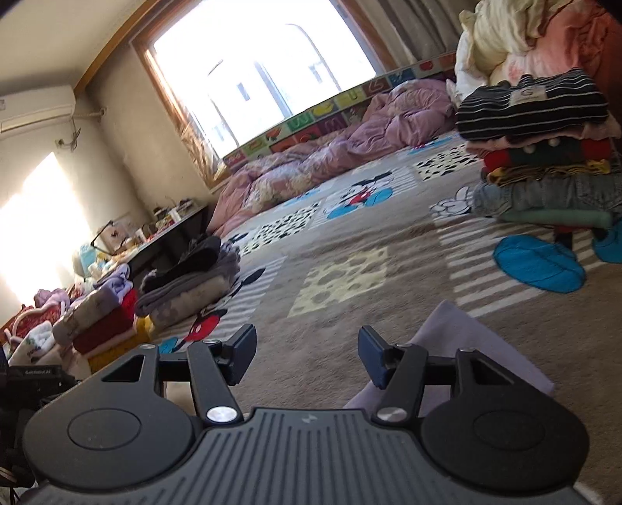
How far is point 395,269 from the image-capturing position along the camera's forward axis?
0.369 metres

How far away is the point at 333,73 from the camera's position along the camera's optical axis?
1.590 metres

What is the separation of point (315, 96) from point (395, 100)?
0.590m

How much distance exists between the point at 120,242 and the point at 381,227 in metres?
2.081

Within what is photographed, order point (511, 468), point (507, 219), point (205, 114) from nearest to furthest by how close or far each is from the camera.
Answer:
point (511, 468) < point (507, 219) < point (205, 114)

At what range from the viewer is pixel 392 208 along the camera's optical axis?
0.572 metres

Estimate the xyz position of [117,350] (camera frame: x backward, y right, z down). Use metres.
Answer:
(-0.567, -0.457, 0.214)

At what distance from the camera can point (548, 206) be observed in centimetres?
24.5

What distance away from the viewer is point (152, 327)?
0.688 metres

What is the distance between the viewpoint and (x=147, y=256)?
211.1 cm

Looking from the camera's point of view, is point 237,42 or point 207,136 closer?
point 237,42

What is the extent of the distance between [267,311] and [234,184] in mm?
1483

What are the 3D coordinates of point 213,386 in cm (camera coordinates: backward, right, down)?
(-6.7, -2.4, 3.2)

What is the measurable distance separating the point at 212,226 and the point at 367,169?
1135mm

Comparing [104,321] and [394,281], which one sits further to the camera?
[104,321]

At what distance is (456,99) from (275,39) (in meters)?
1.253

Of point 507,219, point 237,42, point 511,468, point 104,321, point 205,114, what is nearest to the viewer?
point 511,468

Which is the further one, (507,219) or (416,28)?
(416,28)

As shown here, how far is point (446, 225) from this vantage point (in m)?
0.401

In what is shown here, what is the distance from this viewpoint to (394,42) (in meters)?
1.311

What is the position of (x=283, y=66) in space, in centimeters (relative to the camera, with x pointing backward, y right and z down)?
(-160.5, -15.8, -130.3)

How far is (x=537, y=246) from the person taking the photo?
0.243 meters

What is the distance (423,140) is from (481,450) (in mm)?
1344
